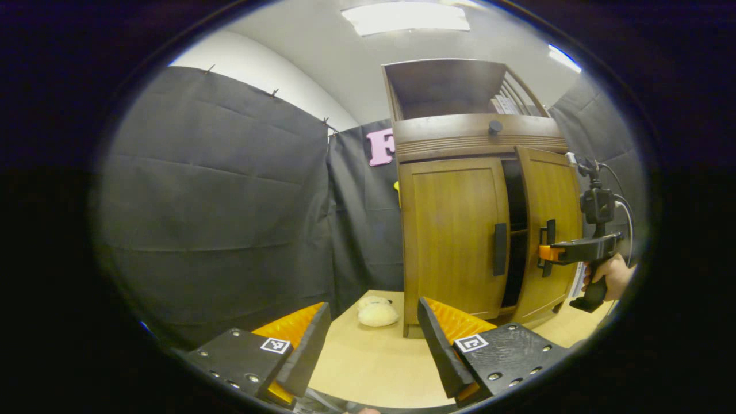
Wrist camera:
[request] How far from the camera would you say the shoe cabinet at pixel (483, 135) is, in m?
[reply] about 0.393m
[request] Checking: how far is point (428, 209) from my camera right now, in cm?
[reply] about 43.8cm
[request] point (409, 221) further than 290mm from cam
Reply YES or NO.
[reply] YES
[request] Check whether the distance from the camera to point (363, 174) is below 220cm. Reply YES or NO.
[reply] YES
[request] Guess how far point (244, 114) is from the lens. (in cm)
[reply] about 75.9cm
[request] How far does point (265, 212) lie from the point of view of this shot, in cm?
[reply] about 89.8cm
